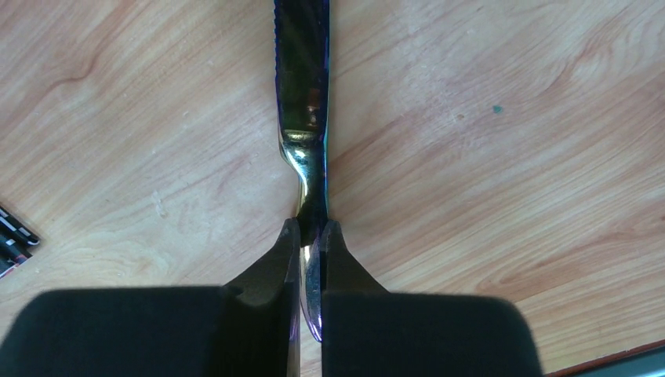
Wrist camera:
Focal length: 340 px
Are the gripper fingertips closer than 20 centimetres to the iridescent knife near (301, 15)? True or false? true
